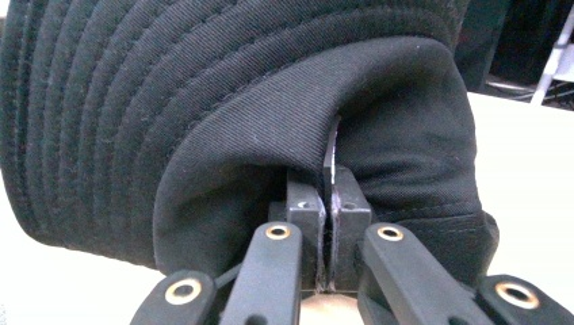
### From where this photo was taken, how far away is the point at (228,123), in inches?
3.4 in.

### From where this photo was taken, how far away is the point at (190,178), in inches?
3.5 in.

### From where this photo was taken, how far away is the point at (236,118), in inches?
3.3 in.

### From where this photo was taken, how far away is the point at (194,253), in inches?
4.2 in.

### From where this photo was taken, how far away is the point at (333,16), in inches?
3.3 in.

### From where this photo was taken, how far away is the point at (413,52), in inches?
3.4 in.

